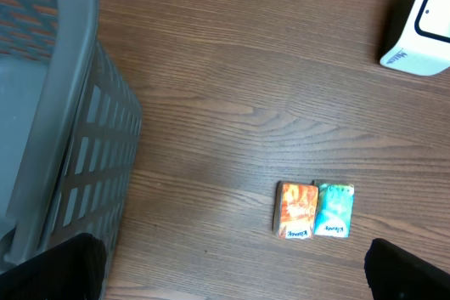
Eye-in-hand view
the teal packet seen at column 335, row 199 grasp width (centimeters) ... 5
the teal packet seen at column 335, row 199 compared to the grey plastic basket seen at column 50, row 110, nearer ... grey plastic basket
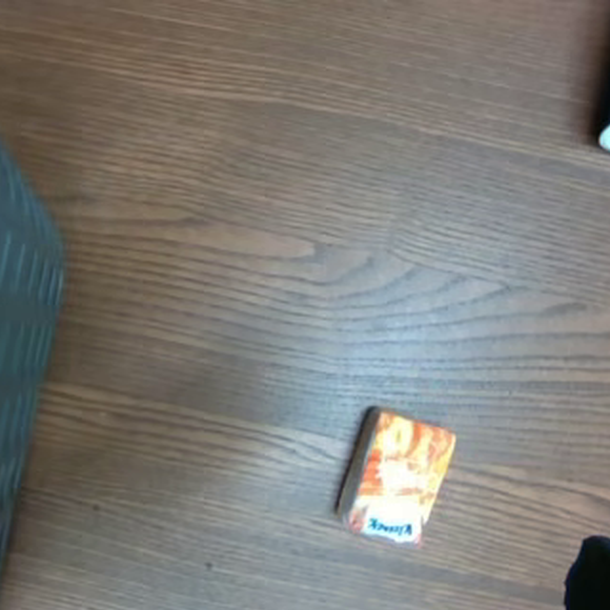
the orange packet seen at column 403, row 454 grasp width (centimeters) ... 5
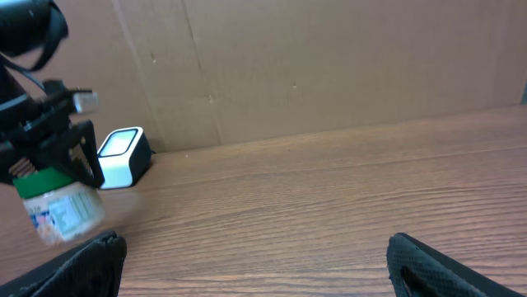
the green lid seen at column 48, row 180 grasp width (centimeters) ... 2
